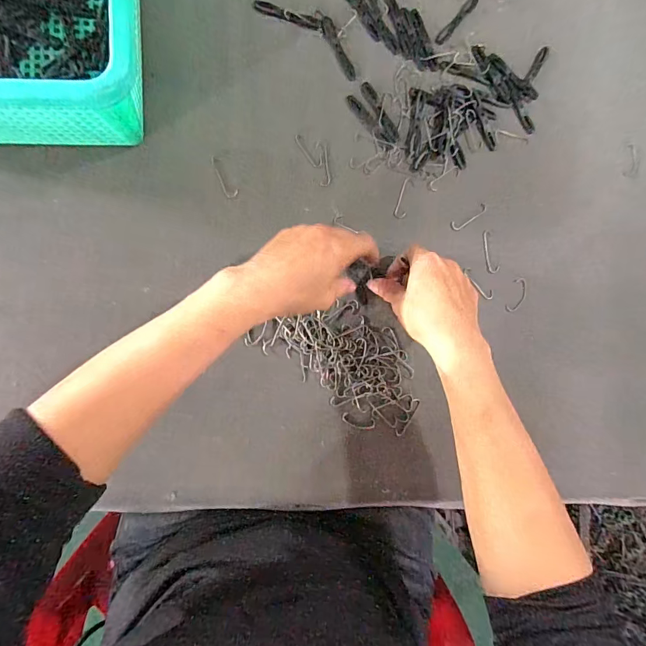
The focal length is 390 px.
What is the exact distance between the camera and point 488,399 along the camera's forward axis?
11.29 inches

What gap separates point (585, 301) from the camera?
1.364 feet

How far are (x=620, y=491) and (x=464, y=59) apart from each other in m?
0.49

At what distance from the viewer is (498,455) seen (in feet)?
0.92

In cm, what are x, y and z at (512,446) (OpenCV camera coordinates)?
(13.7, 8.9, 28.3)

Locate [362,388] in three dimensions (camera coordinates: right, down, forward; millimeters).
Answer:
(39, 63, 384)

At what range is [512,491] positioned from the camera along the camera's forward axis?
0.903ft

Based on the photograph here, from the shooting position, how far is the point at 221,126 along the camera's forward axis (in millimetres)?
385

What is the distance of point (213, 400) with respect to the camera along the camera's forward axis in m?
0.37

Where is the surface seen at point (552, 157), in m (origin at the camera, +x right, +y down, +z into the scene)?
(0.250, -0.181, 0.416)

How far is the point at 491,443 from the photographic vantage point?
0.924 ft

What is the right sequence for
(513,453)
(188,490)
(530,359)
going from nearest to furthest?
(513,453) → (188,490) → (530,359)

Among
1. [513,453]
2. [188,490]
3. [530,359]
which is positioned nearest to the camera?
[513,453]

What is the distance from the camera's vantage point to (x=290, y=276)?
0.29 meters

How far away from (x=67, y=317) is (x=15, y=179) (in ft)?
0.46

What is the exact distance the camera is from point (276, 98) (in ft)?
1.29

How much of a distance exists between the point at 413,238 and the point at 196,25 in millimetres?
299

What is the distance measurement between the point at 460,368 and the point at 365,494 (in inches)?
6.73

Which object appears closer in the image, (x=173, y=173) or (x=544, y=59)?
(x=173, y=173)

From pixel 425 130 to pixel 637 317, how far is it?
0.31m

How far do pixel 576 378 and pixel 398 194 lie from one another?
272 millimetres

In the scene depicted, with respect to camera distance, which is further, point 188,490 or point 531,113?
point 531,113

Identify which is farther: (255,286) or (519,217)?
(519,217)
